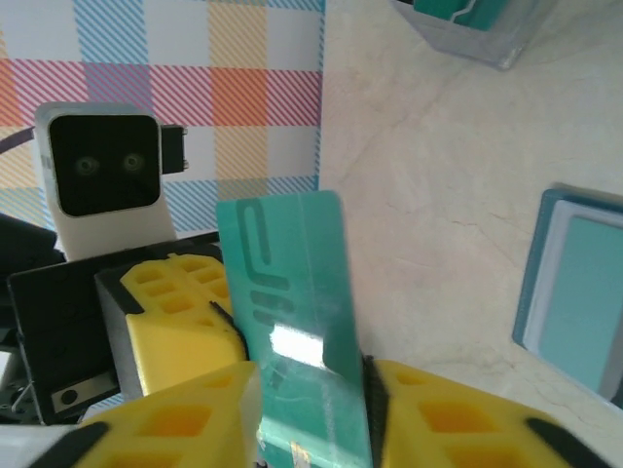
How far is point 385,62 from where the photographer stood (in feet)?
1.295

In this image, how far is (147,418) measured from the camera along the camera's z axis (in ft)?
0.213

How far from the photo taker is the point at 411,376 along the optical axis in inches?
3.07

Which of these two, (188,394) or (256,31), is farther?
(256,31)

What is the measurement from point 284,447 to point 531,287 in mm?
191

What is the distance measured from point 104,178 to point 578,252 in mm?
235

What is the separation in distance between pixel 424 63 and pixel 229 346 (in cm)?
31.0

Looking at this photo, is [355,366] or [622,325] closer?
[355,366]

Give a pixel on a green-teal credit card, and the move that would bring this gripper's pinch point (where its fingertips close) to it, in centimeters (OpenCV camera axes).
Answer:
(293, 283), offset (-0.5, -2.4, -0.3)

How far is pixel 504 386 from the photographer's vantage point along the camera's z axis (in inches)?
10.73

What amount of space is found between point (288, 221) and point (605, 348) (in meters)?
0.195

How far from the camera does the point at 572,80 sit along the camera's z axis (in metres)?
0.207

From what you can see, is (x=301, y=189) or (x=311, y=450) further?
(x=301, y=189)

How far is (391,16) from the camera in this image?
37.5cm

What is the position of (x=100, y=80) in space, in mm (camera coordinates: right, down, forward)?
(-294, -220, 540)

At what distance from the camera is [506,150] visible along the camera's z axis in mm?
254

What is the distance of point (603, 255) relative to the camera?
0.188m

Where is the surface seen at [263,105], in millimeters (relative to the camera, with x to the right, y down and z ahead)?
(-71, -210, 619)
